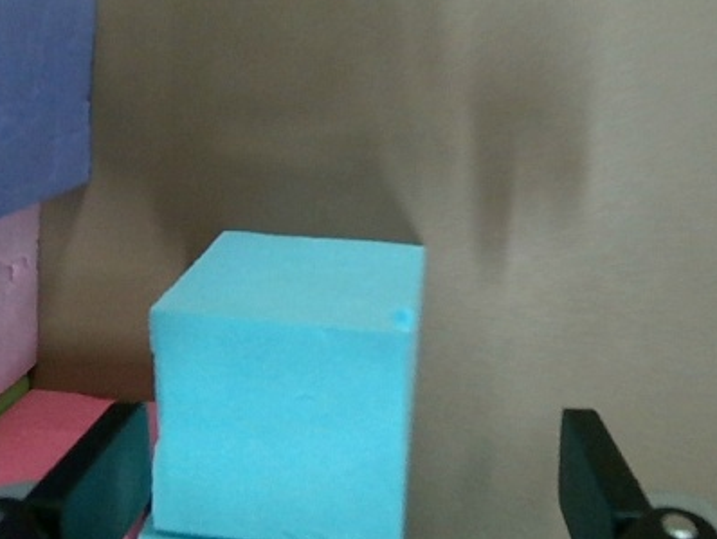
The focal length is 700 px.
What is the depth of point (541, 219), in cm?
20.3
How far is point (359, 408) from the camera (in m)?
0.148
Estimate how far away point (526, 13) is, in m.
0.190
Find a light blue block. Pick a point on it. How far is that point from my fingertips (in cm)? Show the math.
Where the fingertips would meet: at (356, 445), depth ≈ 16.4 cm
Light blue block: at (283, 336), depth ≈ 14.6 cm
Ahead = object depth - fingertip depth = 14.6 - 16.4 = -1.8 cm
Right of the fingertips ≈ -1.4 cm
Down from the fingertips ≈ -3.0 cm
Straight-line distance = √(ahead² + right² + down²) = √((-1.8)² + (-1.4)² + (-3.0)²) = 3.8 cm
